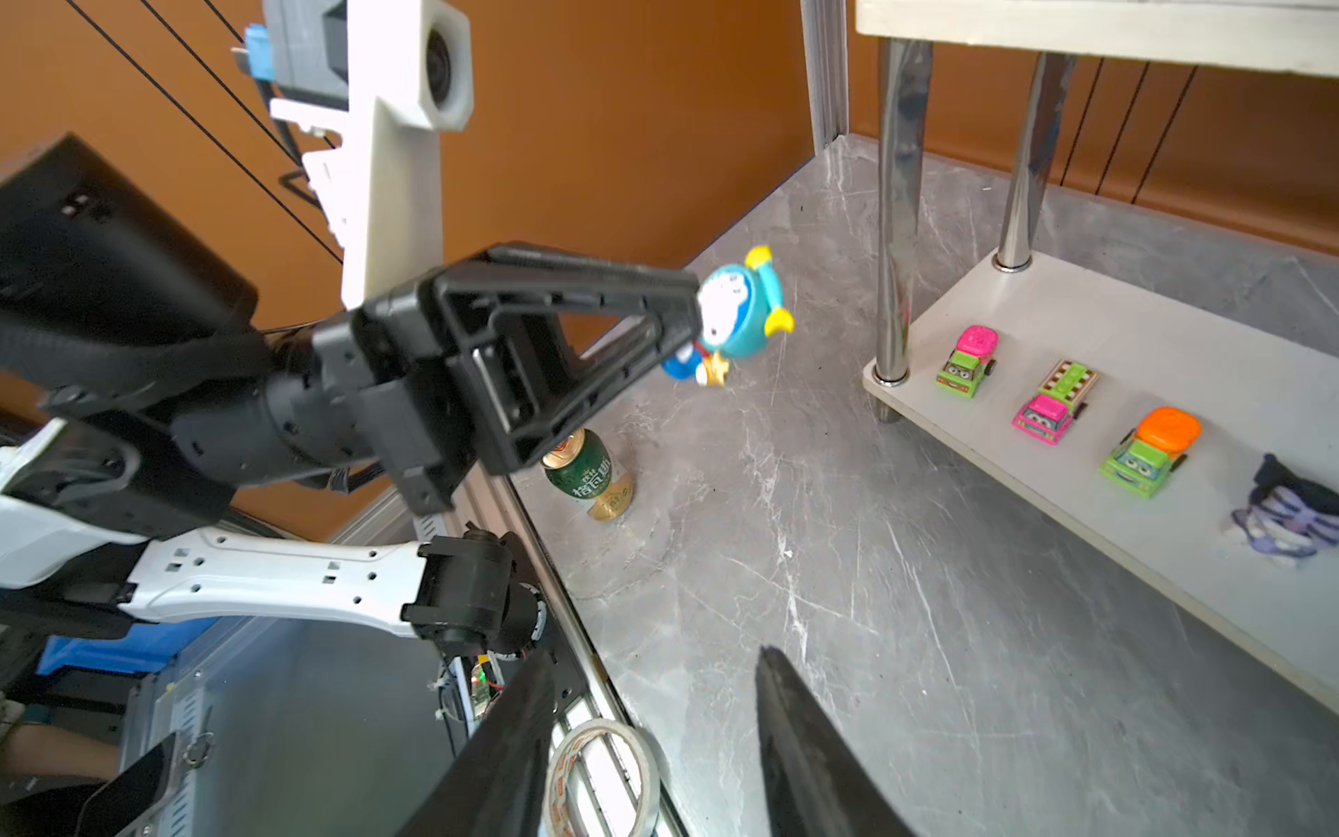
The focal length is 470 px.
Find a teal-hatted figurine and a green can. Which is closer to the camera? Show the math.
Teal-hatted figurine: pixel (741, 303), depth ≈ 14.7 cm
Green can: pixel (588, 475), depth ≈ 45.7 cm
Depths: 14.7 < 45.7
Closer to the camera: teal-hatted figurine
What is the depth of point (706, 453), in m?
0.531
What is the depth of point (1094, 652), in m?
0.330
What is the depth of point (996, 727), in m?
0.329
